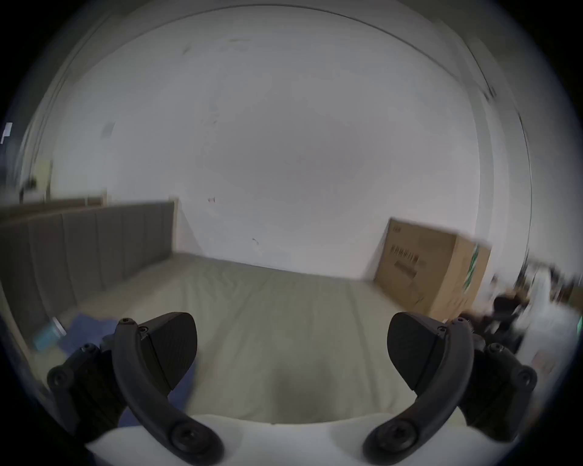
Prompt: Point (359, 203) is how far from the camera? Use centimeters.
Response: 110.9 cm

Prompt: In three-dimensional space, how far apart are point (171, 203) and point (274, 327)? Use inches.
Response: 37.6 in

